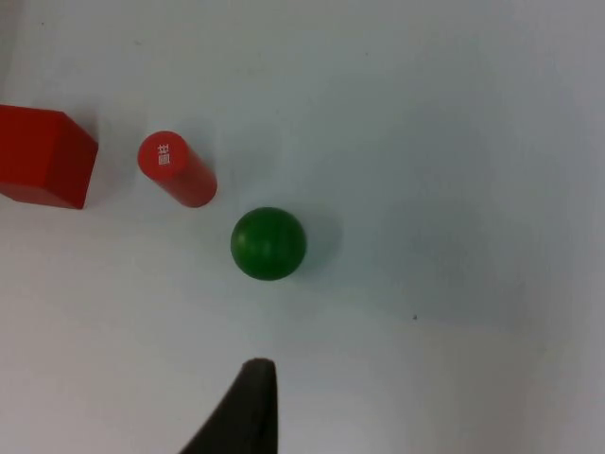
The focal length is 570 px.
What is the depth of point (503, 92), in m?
0.369
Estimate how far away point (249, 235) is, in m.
0.324
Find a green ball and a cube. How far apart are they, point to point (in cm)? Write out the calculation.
Green ball: at (269, 242), depth ≈ 32.1 cm
Cube: at (43, 156), depth ≈ 33.7 cm
Difference in the image plane ≈ 14.1 cm
Depth difference = 33.7 - 32.1 = 1.6 cm
Distance = √(difference in the image plane² + depth difference²) = √(14.1² + 1.6²) = 14.2 cm
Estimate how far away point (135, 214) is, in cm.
37.5
